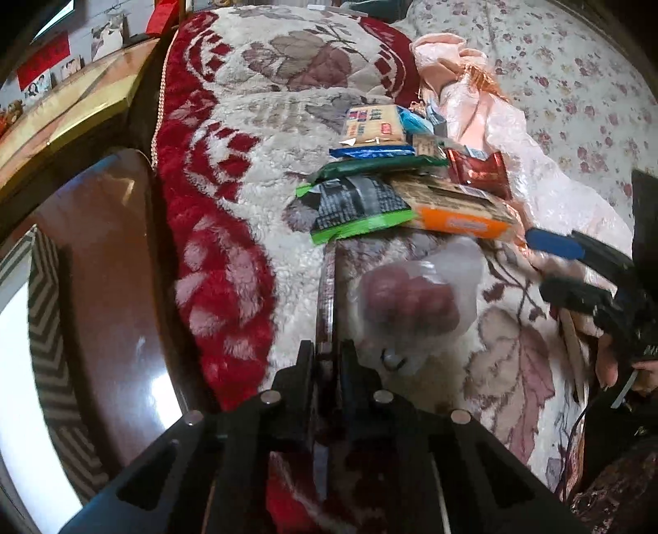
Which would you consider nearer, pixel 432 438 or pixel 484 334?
pixel 432 438

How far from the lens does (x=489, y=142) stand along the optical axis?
0.263m

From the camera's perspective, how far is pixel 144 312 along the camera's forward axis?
4.71 inches

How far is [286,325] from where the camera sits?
143 millimetres

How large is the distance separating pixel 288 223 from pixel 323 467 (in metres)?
0.156

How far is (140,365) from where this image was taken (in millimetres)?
107

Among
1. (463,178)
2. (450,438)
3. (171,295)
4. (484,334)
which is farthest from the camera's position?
(463,178)

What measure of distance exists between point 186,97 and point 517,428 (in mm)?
519

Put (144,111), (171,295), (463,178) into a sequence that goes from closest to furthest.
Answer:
(171,295)
(463,178)
(144,111)

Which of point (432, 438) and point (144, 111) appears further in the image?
point (144, 111)

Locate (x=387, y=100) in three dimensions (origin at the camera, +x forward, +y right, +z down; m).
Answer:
(0.355, 0.111, -0.328)

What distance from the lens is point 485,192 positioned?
0.599ft

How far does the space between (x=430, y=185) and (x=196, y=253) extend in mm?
179

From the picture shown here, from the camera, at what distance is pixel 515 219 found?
153 millimetres

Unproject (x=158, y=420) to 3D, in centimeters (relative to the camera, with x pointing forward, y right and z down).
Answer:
(9.8, -8.9, 7.3)

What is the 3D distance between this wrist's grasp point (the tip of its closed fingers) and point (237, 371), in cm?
5.2

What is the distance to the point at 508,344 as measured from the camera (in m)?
0.161

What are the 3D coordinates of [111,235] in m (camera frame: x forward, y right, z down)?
(0.134, -0.158, -0.036)

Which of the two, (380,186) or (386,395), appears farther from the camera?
(380,186)

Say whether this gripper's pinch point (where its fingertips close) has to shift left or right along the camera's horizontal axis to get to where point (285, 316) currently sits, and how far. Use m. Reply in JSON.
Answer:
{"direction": "left", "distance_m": 0.023}

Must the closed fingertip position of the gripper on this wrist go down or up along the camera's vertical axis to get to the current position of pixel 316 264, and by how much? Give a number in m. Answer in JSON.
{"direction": "up", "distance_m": 0.046}

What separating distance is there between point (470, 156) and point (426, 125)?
0.311 feet

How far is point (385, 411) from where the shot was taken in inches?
2.85

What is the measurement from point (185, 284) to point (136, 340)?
4.9cm

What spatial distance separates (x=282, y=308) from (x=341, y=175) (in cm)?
9.2

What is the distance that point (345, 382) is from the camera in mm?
89

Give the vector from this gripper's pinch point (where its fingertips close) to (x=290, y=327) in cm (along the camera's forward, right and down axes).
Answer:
(1.2, -2.0, -0.9)
